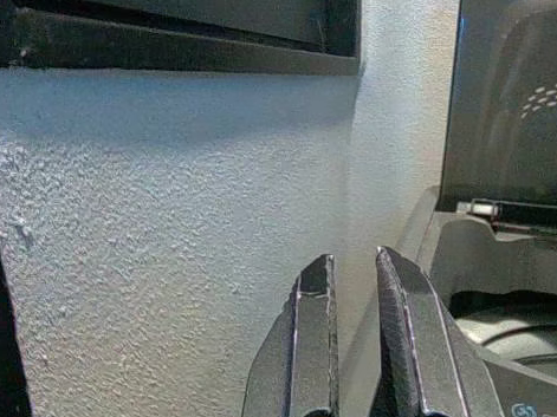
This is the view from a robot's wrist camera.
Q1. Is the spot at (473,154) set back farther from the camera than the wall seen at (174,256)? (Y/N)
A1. Y

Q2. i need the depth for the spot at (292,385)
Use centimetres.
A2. 7.3 cm

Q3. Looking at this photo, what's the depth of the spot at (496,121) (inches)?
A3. 22.2 in

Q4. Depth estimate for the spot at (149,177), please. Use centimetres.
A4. 32.1 cm

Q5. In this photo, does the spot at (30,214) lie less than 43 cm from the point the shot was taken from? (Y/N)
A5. Y

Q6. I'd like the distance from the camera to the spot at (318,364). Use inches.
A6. 3.0 in

